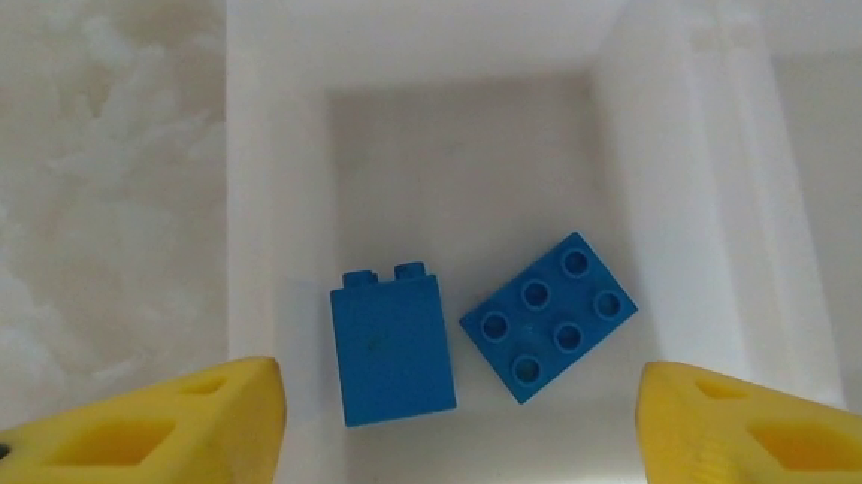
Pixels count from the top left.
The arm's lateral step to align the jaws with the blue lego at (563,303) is 32 mm right.
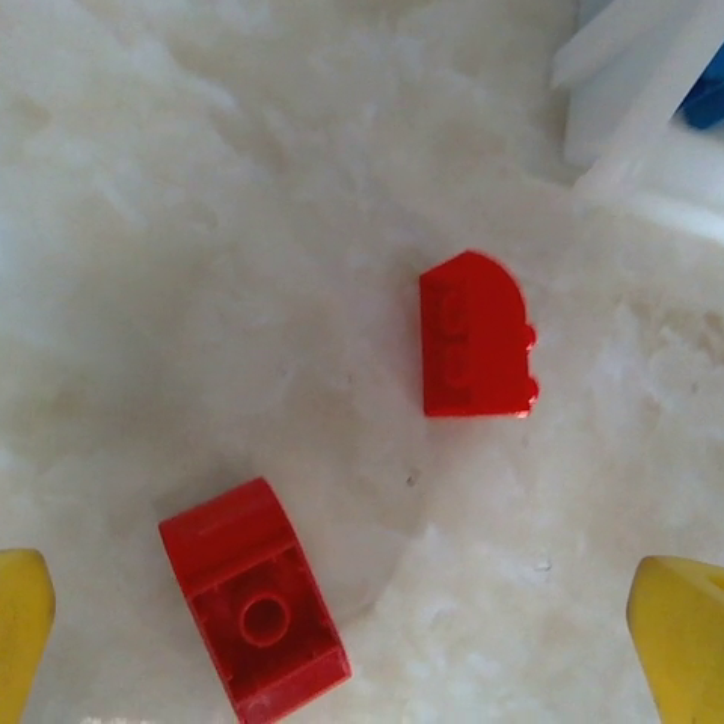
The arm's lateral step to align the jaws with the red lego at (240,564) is 25 mm left.
